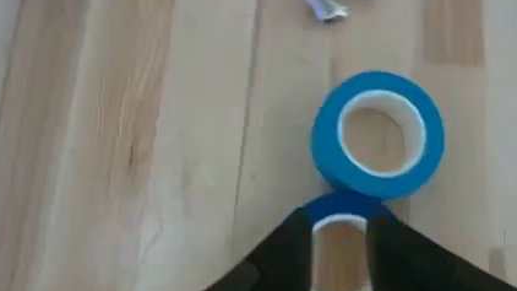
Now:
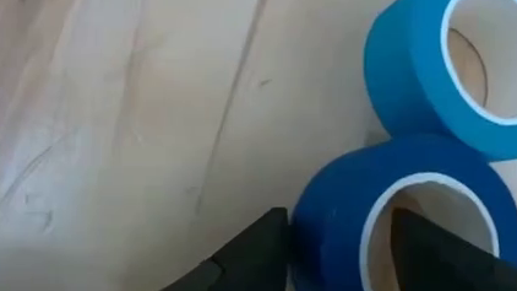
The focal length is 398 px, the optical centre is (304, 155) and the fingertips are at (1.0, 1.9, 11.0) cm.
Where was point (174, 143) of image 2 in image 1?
[213, 219]
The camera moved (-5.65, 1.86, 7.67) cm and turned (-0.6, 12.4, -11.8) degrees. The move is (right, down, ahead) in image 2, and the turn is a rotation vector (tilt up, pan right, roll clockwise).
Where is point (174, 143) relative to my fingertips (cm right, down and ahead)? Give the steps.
Match in image 1: (213, 219)
Lens distortion: small
Corrected for the turn = (213, 219) rotated by (0.6, -12.4, 11.8) degrees = (105, 189)
Shift in x = 105 - 174 = -69 px
Pixels from centre = 105 - 304 = -199 px
Depth = (focal length × move right - pixels from centre × move ahead) / shift = (398 × (-5.65) - (-199) × 7.67) / (-69) = (-2248.7 - (-1526.33)) / (-69) = -722.37 / (-69) = 10.5 cm
Right of the camera = (x - centre x) × depth / focal length = (174 - 304) × 10.5 / 398 = -3.4 cm
Down from the camera = (y - centre y) × depth / focal length = (143 - 155) × 10.5 / 398 = -0.3 cm
From the fingertips = (right, down, depth) - fingertips = (-3.4, -0.3, 10.5) - (1.0, 1.9, 11.0) = (-4.4, -2.2, -0.5) cm
Would closing now pinch that exact spot? no
